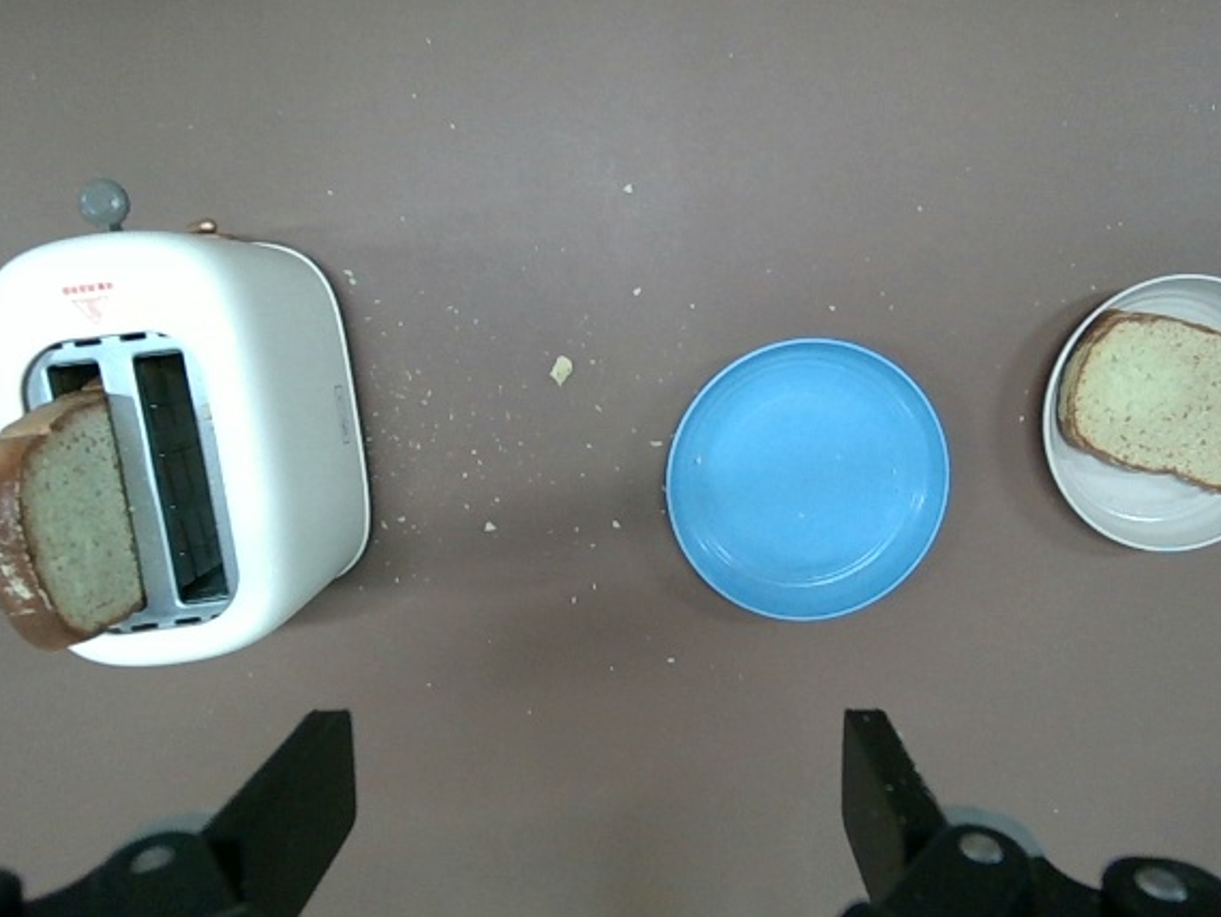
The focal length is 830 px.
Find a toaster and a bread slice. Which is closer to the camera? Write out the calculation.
Toaster: pixel (210, 337), depth ~ 41.0 cm
Bread slice: pixel (43, 487), depth ~ 35.7 cm
Comparison: 35.7 < 41.0
Closer: bread slice
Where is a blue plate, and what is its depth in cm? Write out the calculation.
Location: (806, 468)
Edges: (667, 479), (947, 479)
Size in pixels = 947 - 667 = 280 px
True size ~ 20.0 cm
Distance = focal length * true size / size in pixels = 830 * 20.0 / 280 = 59.3 cm
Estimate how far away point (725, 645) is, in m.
0.61
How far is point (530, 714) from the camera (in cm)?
61.0
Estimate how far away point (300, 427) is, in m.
0.46
